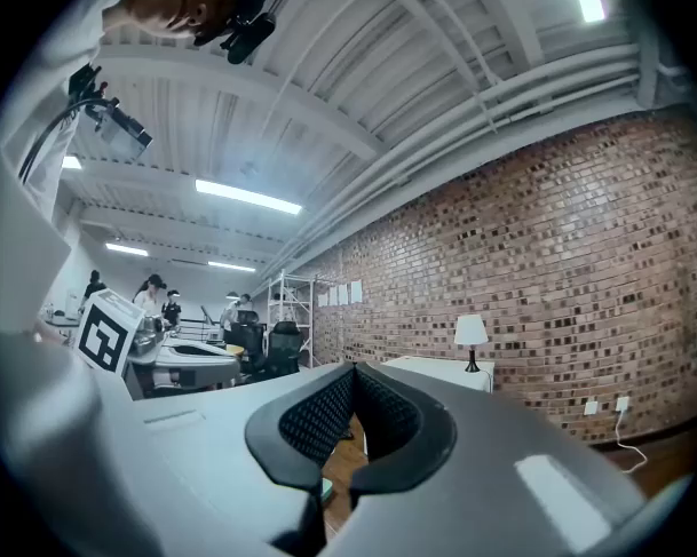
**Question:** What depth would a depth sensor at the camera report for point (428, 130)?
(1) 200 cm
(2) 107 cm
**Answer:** (2)

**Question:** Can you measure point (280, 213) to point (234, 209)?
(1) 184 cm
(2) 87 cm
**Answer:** (2)

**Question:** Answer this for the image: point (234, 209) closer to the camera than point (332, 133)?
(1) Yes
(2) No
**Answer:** (2)

